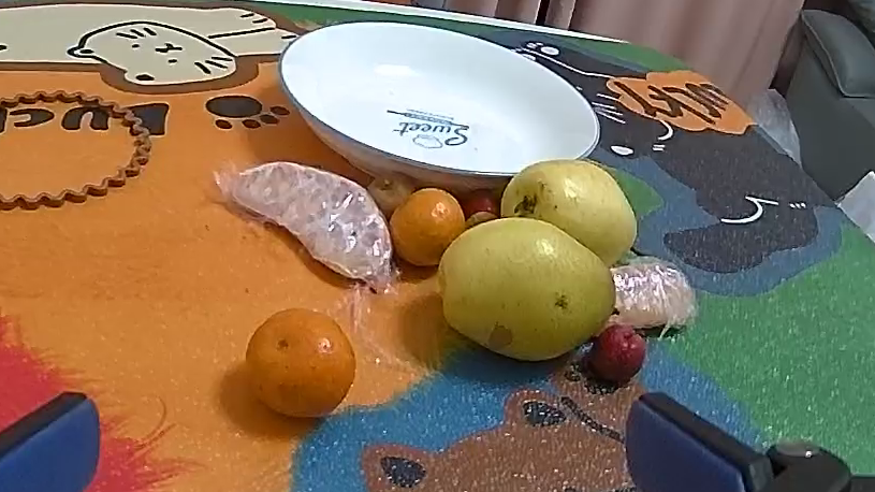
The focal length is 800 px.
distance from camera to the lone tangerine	296 millimeters
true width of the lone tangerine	43 millimeters
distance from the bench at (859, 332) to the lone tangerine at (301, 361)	351 millimeters
